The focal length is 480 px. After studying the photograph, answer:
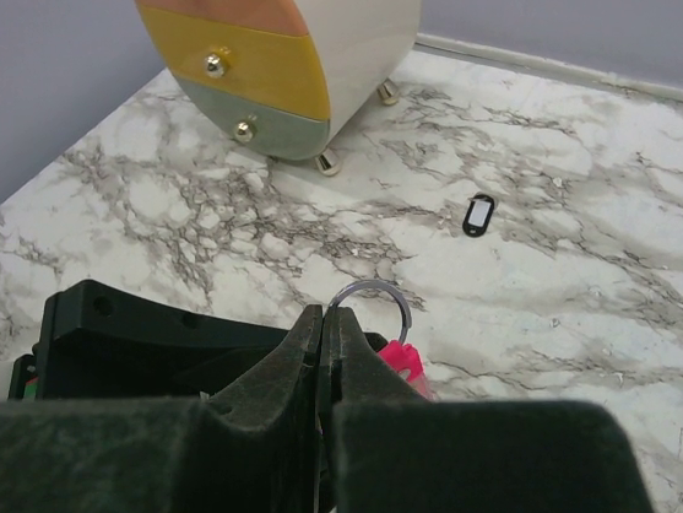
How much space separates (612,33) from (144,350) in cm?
56.6

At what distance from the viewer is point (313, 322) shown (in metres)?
0.13

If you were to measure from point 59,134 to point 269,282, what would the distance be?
447mm

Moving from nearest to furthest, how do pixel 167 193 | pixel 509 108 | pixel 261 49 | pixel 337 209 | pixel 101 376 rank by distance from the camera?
pixel 101 376 → pixel 261 49 → pixel 337 209 → pixel 509 108 → pixel 167 193

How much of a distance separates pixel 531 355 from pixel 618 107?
303 millimetres

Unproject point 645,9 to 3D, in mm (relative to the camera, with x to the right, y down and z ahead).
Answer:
(305, -247, 472)

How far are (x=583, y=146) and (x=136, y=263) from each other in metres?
0.47

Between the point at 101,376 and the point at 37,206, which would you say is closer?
the point at 101,376

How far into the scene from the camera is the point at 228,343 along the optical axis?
0.18 meters

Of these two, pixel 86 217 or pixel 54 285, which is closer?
pixel 54 285

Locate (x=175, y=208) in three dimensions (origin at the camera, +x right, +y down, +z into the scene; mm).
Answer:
(-187, -55, 548)

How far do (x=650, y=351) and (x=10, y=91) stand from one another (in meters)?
0.76

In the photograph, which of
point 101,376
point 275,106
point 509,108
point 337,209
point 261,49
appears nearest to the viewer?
point 101,376

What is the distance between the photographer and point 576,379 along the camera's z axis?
0.35 meters

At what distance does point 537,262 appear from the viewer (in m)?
0.41

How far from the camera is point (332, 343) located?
0.359 feet

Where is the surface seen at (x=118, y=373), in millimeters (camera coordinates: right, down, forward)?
(-79, 42, 172)

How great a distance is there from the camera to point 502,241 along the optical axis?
1.417ft

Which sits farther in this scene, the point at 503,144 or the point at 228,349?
the point at 503,144

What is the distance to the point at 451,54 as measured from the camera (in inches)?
24.06

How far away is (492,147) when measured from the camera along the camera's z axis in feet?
1.64

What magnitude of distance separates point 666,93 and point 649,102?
21 mm

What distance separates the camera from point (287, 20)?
362 millimetres
